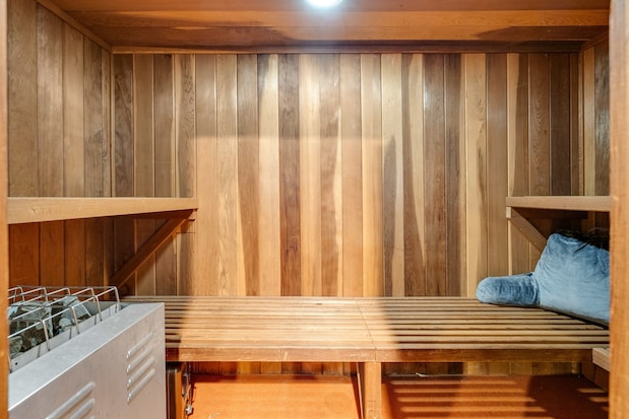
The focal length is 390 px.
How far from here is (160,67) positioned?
1.78m

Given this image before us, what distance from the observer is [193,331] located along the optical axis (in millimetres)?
1359

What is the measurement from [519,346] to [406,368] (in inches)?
27.4

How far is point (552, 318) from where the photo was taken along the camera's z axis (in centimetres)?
149

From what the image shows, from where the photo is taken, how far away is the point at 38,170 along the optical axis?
4.49ft

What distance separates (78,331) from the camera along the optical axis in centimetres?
84

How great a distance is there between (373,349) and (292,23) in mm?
1248

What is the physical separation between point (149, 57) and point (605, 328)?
2155 mm

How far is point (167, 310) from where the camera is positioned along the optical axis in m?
1.59

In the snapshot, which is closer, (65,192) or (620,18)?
(620,18)

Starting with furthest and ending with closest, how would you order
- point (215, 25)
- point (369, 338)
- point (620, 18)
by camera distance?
point (215, 25) → point (369, 338) → point (620, 18)

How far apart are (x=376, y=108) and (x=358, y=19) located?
390 mm

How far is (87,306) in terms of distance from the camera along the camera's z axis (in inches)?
41.1

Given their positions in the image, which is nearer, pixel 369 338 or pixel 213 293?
pixel 369 338

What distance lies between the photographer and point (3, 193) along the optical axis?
1.45ft

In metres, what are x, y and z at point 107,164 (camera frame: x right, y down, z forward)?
(-0.93, -0.20, 1.77)

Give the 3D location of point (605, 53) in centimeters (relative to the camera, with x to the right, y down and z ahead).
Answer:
(122, -66, 163)

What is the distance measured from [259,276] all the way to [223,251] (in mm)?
205

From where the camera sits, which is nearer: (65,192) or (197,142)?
(65,192)

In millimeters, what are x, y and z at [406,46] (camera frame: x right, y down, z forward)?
(410, -724, 1723)

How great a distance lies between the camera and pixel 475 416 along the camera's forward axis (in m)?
1.50

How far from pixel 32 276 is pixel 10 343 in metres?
0.62

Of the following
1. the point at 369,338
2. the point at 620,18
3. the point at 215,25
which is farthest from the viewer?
the point at 215,25
